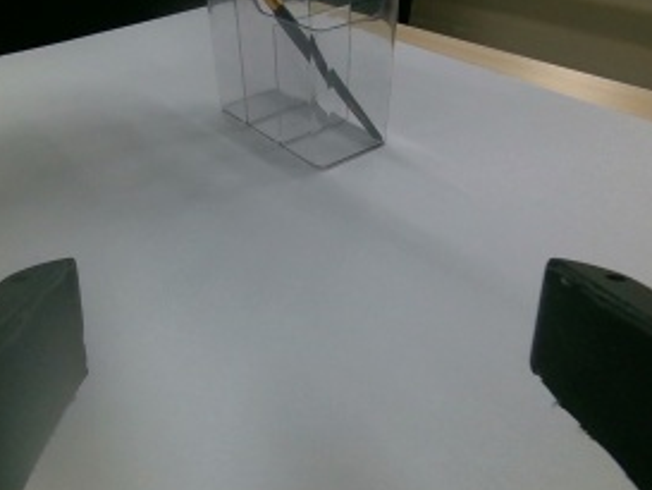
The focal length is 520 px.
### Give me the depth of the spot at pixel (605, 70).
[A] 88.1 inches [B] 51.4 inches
B

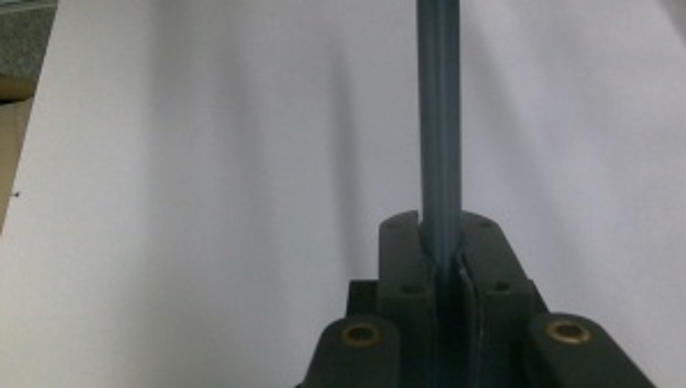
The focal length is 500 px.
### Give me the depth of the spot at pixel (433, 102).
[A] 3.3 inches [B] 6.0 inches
A

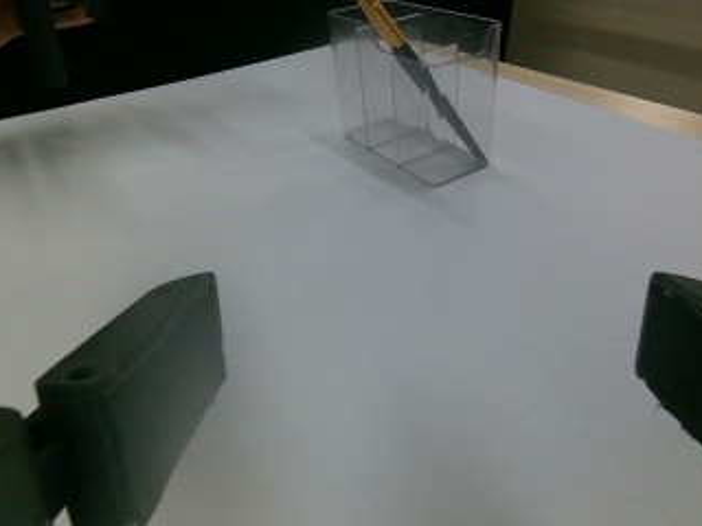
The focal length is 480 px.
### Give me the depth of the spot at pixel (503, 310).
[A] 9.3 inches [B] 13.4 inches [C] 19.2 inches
A

